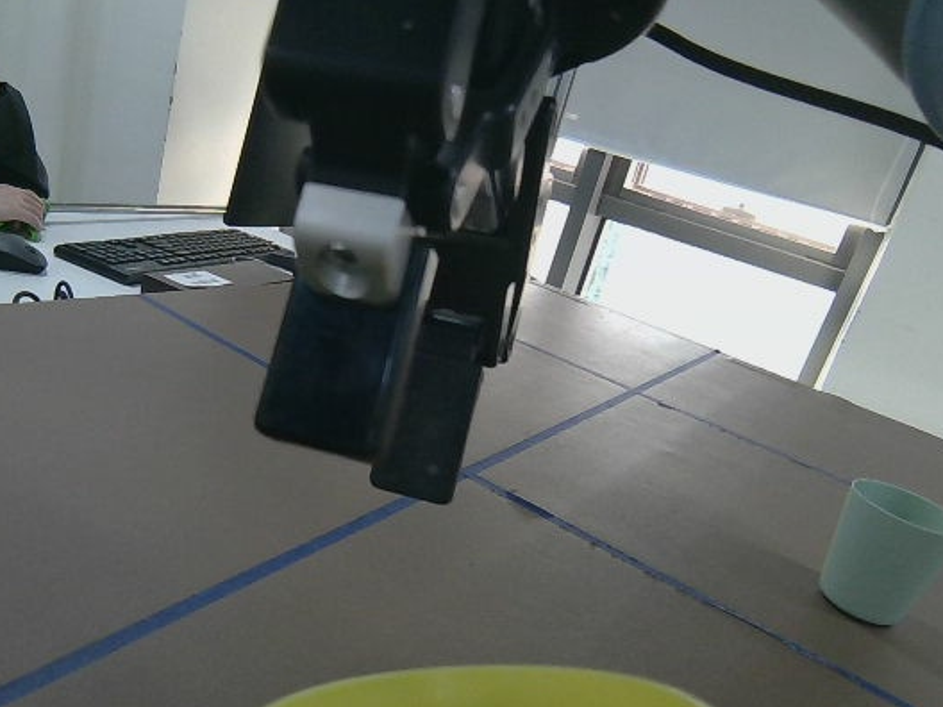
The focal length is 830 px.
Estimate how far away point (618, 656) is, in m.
0.477
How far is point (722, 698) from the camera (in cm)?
46.6
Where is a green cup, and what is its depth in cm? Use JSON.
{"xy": [892, 545], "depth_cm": 56.4}
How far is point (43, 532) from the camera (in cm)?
44.3
